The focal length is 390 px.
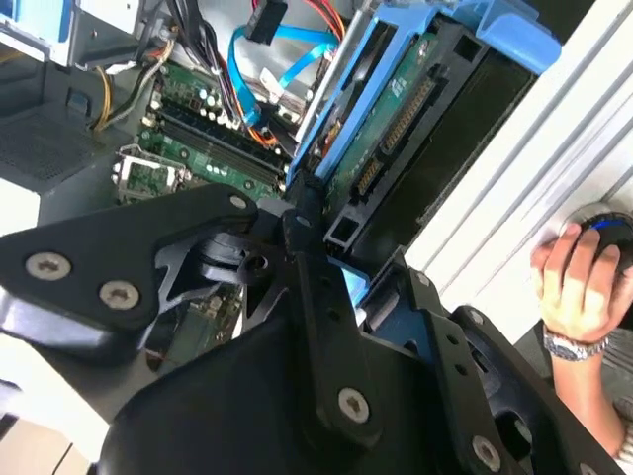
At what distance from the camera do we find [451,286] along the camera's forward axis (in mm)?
501

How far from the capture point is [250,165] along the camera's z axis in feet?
1.342

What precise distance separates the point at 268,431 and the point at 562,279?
45.8 centimetres

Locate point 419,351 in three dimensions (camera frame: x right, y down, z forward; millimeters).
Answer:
(25, 28, 95)

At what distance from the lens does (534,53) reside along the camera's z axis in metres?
0.092

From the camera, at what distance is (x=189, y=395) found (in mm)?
60

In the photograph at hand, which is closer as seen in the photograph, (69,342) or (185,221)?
(69,342)

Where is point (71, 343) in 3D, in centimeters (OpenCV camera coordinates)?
(-3.8, 1.7, 6.1)

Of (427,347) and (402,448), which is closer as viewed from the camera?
(402,448)

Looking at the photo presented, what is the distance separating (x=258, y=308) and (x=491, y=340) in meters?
0.065

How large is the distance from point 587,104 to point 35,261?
1.522 feet

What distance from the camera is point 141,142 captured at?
16.21 inches

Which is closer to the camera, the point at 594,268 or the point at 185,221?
the point at 185,221

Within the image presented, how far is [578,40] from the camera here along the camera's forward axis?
35.3 cm

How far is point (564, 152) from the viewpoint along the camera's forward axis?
1.328ft

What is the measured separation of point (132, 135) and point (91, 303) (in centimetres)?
41.0

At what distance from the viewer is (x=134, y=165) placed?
0.420m

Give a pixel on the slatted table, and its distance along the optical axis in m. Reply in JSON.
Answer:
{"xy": [553, 147], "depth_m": 0.403}
